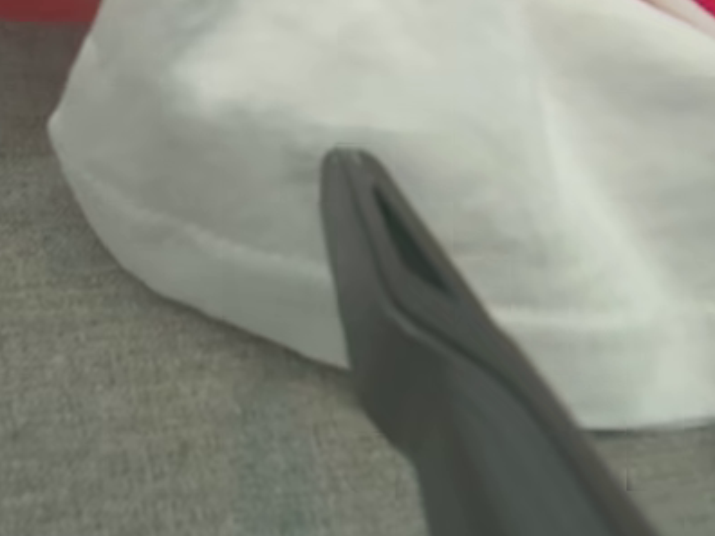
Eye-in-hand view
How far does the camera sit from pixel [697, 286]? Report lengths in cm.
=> 14.7
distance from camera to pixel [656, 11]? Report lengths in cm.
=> 14.1
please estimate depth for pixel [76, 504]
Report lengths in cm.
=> 11.4
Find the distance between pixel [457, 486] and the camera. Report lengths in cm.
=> 7.8
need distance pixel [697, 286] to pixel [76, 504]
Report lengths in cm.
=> 9.5
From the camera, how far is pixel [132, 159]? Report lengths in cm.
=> 11.2
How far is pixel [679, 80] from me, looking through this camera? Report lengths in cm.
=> 14.0
